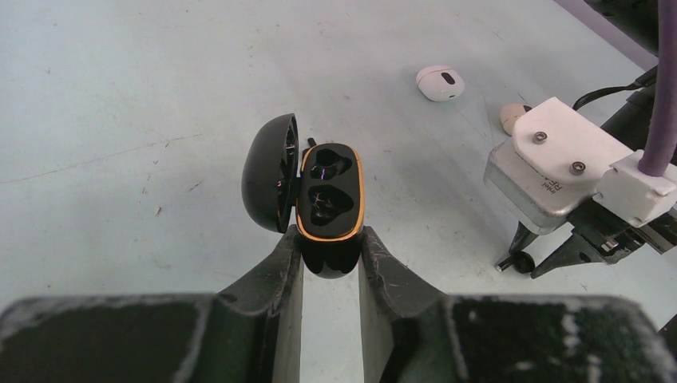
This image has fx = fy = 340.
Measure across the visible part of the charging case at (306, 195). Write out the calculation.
True span ≈ 4.2 cm
Endpoints: (246, 160), (363, 228)
Apparent span = sqrt((363 - 246)^2 + (228 - 160)^2) = 135 px
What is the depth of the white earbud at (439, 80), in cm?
38.5
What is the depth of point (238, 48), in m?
0.364
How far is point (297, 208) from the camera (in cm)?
11.5
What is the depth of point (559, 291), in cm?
28.6
